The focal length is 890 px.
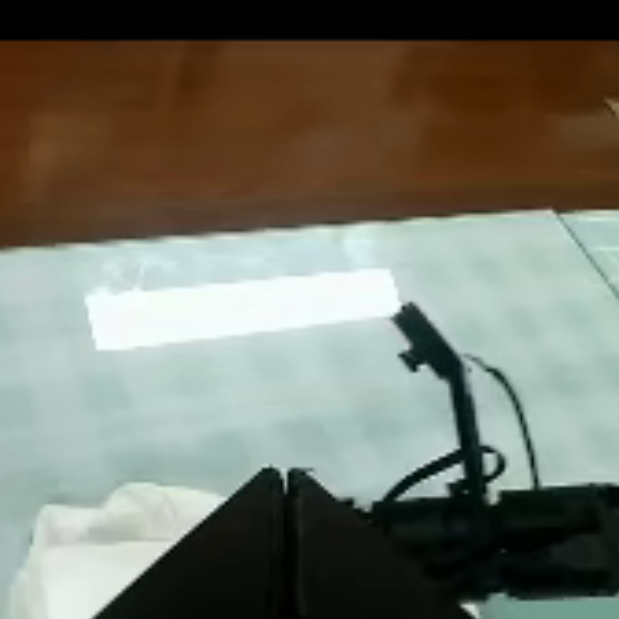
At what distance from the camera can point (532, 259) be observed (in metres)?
1.025

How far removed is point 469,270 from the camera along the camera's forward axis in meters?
0.971

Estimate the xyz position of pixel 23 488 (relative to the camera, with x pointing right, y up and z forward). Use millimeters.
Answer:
(-206, -129, 629)

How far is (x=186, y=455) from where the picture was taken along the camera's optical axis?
0.694 metres

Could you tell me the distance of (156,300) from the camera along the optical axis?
2.578 ft

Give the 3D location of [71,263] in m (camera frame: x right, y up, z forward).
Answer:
(-0.209, 0.041, 0.779)

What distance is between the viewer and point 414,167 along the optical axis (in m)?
2.501

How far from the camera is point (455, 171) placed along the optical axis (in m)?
2.561

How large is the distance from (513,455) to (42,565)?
1.436 ft

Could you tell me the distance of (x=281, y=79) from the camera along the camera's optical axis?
2.554 metres

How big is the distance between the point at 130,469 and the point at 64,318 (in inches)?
5.93

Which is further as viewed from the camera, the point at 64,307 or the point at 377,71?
the point at 377,71

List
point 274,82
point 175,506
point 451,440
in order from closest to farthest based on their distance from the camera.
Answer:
point 175,506 → point 451,440 → point 274,82

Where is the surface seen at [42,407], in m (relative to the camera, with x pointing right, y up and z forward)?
(-0.206, -0.075, 0.677)

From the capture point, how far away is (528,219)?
107.5 centimetres

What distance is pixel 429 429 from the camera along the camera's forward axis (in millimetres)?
803

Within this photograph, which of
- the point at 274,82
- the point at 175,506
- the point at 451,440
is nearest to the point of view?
the point at 175,506

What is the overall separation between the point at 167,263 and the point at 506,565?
1.502ft

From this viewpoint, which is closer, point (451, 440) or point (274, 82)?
point (451, 440)

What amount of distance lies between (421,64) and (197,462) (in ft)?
7.896

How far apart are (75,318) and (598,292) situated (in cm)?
60.5

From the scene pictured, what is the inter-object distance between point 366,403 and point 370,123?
1876 millimetres
